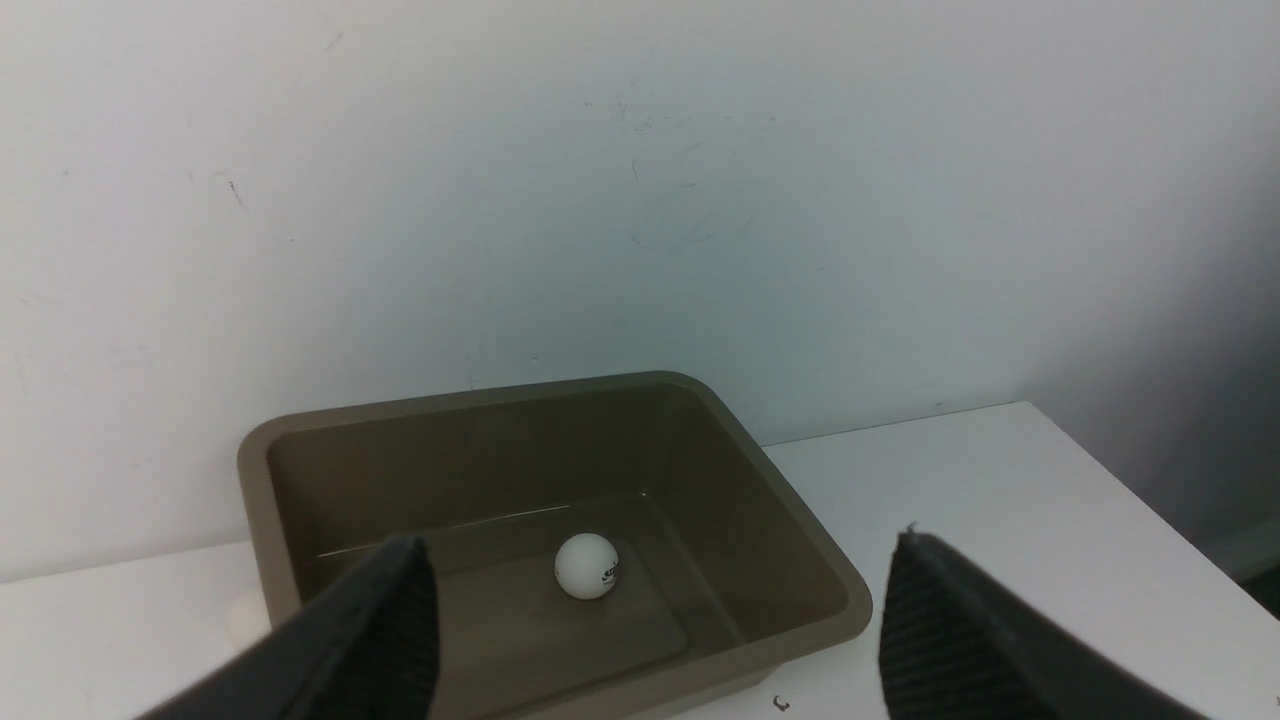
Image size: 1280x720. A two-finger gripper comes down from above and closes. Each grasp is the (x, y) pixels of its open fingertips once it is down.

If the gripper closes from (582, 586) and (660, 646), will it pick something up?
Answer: No

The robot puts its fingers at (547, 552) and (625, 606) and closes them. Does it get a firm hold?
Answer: Yes

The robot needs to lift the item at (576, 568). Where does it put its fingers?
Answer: [[535, 569], [624, 597]]

